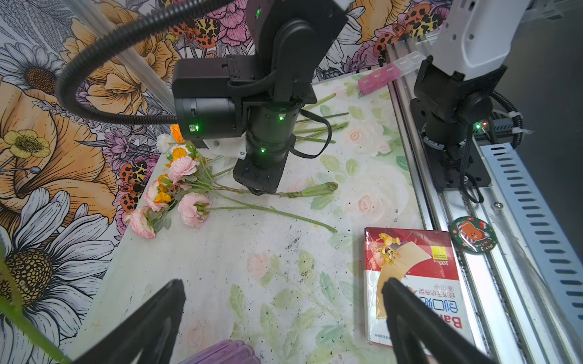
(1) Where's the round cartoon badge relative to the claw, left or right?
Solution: right
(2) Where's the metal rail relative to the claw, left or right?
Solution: right
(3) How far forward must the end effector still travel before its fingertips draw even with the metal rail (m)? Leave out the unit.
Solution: 0.11
